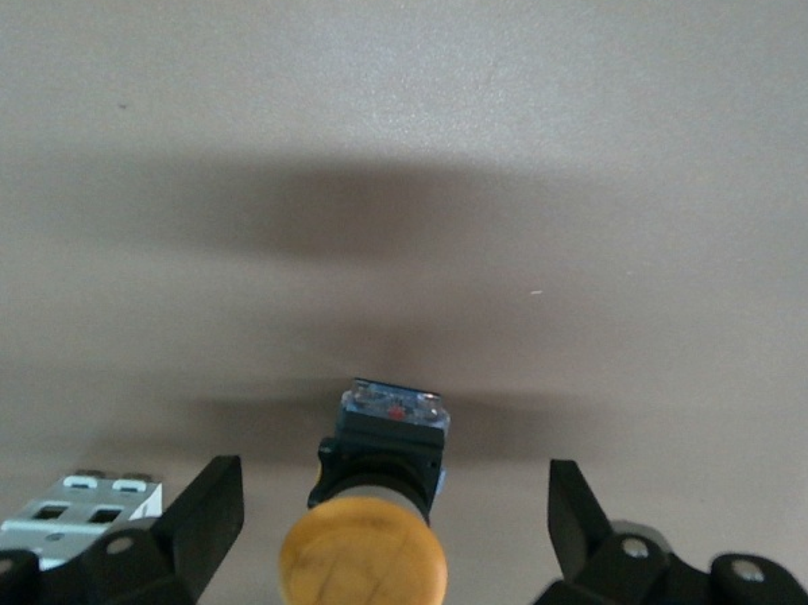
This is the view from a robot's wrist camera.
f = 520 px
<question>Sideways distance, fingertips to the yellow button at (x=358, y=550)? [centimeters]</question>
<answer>Left 0.6 centimeters</answer>
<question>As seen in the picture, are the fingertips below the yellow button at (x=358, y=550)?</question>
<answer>No</answer>
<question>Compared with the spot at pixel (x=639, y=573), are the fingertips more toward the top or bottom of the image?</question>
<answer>Top</answer>
